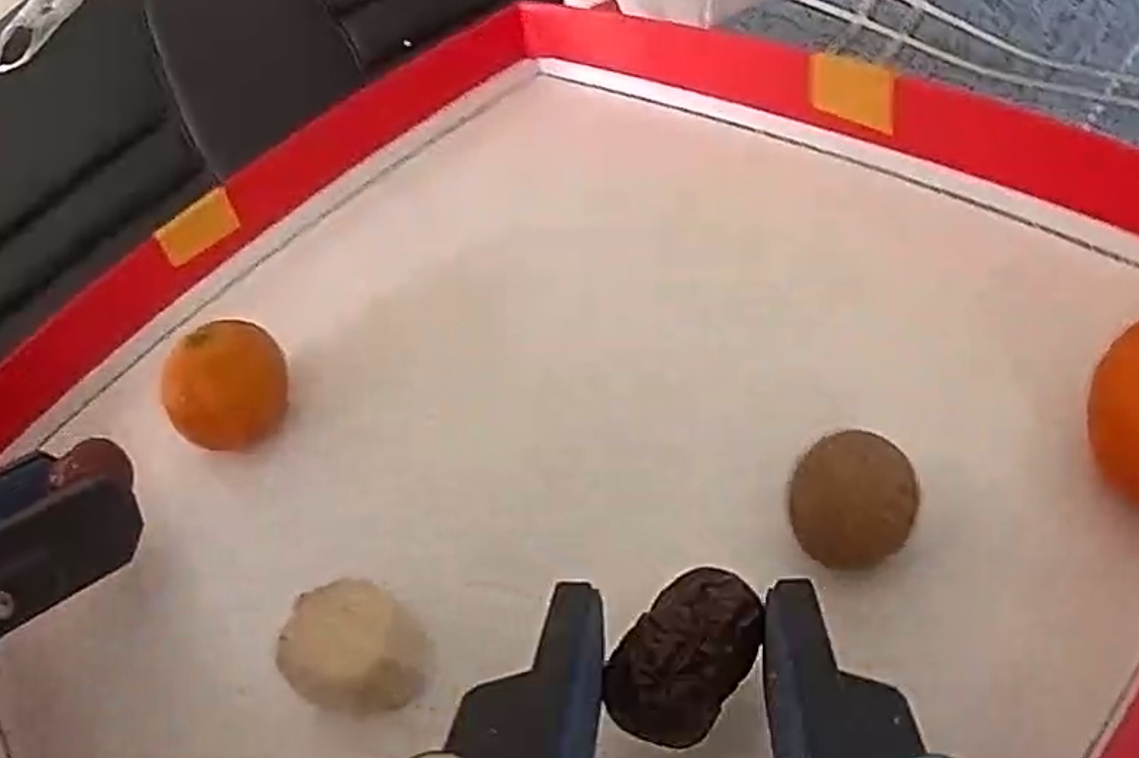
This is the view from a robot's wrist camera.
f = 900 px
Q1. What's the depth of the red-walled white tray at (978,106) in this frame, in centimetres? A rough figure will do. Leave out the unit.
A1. 19

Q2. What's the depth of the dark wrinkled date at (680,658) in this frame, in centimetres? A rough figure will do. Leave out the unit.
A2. 11

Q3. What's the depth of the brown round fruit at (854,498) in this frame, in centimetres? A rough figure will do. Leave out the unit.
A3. 13

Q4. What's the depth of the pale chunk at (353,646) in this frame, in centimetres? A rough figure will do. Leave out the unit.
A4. 14

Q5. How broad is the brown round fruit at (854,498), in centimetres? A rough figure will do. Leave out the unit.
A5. 2

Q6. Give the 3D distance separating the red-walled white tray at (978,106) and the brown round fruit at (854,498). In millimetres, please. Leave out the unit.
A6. 103

